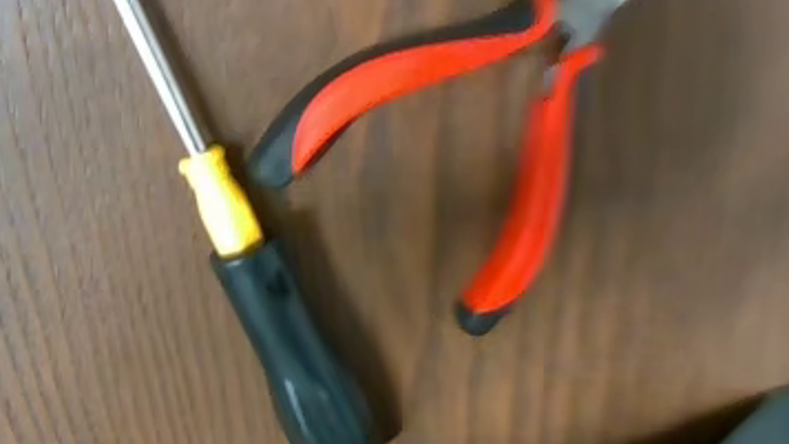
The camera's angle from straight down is 22 deg.
